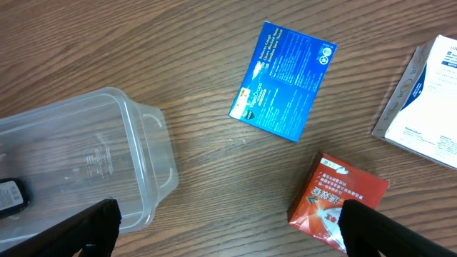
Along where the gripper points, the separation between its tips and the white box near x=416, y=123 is 13.4 cm.
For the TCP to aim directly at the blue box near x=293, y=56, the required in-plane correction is 7.1 cm to the right and 3.7 cm up.
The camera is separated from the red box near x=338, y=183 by 24.1 cm.
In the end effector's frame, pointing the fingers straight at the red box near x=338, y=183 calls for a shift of 11.7 cm to the right and 8.2 cm down.
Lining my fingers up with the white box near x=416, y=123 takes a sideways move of 18.4 cm to the right.
